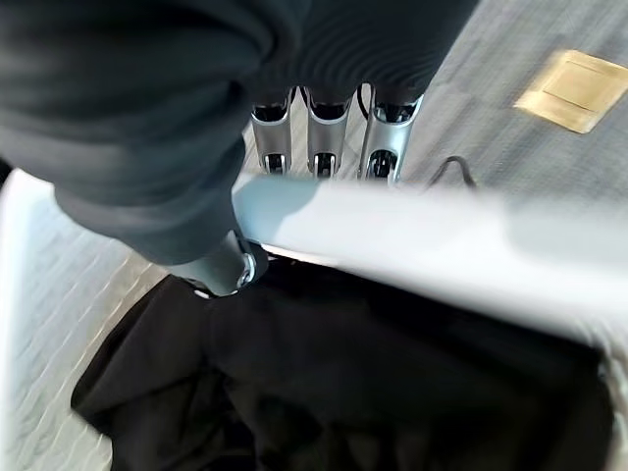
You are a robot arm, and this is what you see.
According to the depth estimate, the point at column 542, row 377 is 146 mm from the camera.
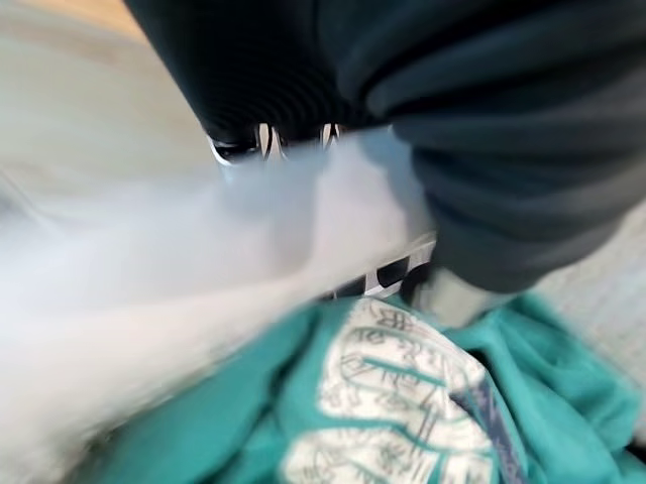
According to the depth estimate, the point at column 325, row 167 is 85 mm from the camera.
